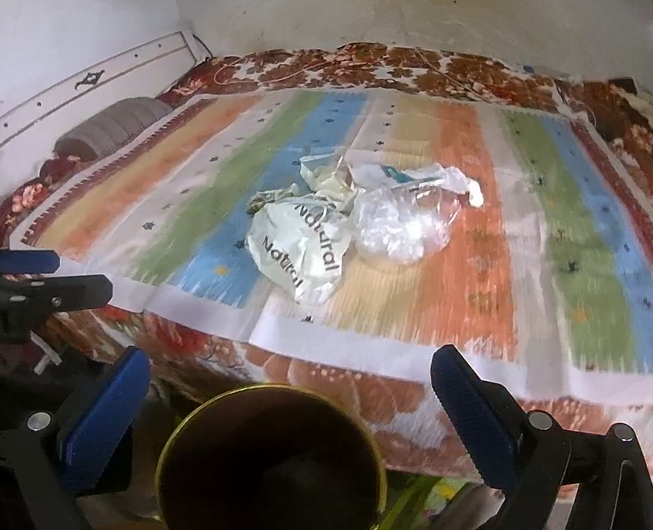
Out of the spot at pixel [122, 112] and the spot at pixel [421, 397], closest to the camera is the spot at pixel [421, 397].
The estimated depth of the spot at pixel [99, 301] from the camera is 16.2 cm.
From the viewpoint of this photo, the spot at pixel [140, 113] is 96.9 cm away.
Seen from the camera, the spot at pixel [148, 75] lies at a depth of 118.0 cm.
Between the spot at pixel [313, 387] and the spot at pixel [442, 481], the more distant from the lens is the spot at pixel [442, 481].
